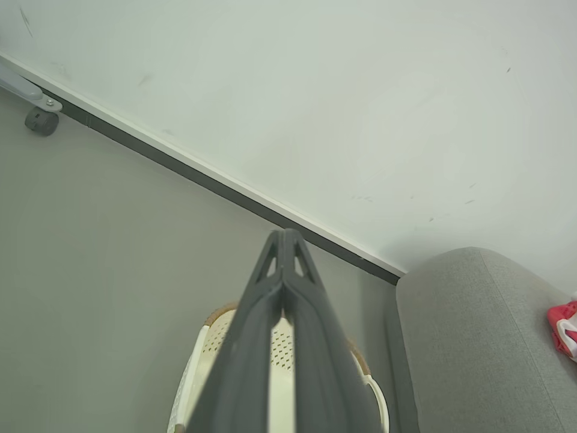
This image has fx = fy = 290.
Which one is deeper in the image, pixel x=107, y=370 or pixel x=167, y=88? pixel x=167, y=88
Checking: how far is pixel x=571, y=131 from pixel x=103, y=46? (Unit: mm) Roughly is fine. 958
Depth reading at pixel x=328, y=49? (Unit: mm) Roughly is fine. 541
Is pixel x=103, y=46 more distant from the camera than 330mm? Yes or no? yes
What's the as-the-crow-flies distance from pixel x=167, y=88 to pixel x=433, y=359? (Unit: mm) Roughly is fine. 761
Calculate the distance from pixel x=107, y=370 to pixel x=328, y=49. (Unit: mm) Roughly is fine. 651
What's the camera depth reading for pixel x=571, y=131? (Unit: mm) Roughly is fine. 579
